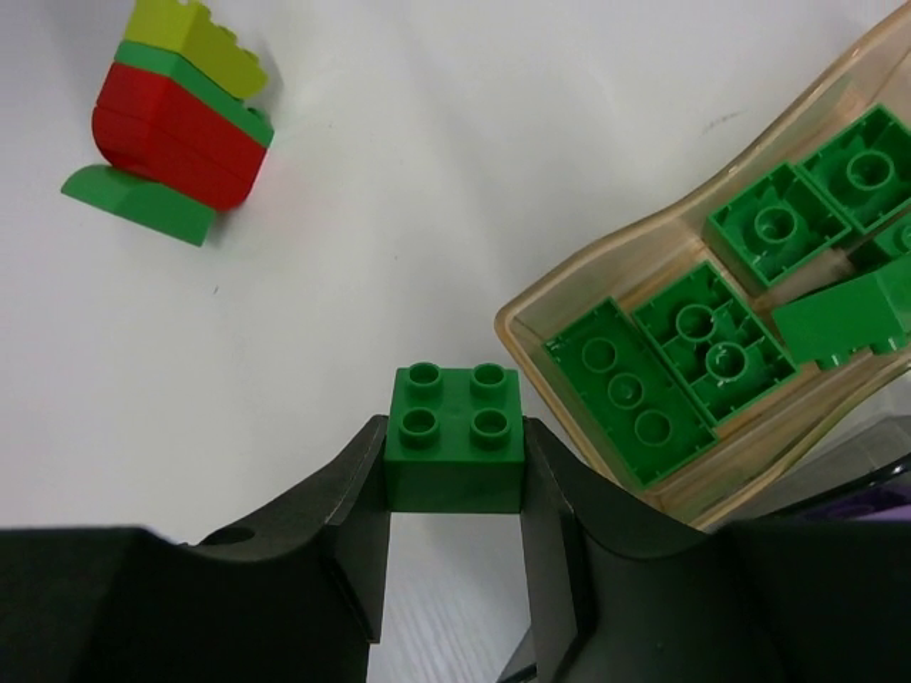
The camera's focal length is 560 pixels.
- Is the dark green four-stud lego seen at (456, 456) under 2 cm across?
[A] Yes
[B] No
- B
- If the robot picked up the tan-orange container seen at (525, 323) and carried it to the dark green four-stud lego seen at (456, 456), would that object end up farther from the camera or closer to it than where it started?
[A] closer
[B] farther
- A
- Considering only the image's vertical axis, to reach the tan-orange container seen at (525, 323), which way does the dark green four-stud lego seen at (456, 456) need to move?
[A] down
[B] up
- B
